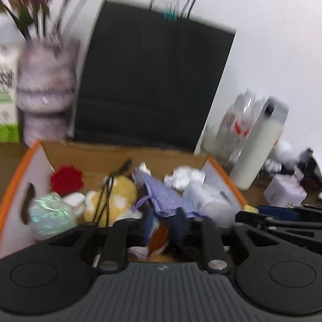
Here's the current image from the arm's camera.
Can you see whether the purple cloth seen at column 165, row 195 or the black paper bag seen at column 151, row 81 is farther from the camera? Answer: black paper bag
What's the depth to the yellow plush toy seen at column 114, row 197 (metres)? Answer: 0.221
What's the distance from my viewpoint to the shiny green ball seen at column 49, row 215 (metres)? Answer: 0.175
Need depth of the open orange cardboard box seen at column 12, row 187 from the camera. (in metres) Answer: 0.164
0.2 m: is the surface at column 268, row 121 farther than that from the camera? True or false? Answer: true
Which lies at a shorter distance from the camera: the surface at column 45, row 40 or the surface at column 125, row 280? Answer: surface at column 125, row 280
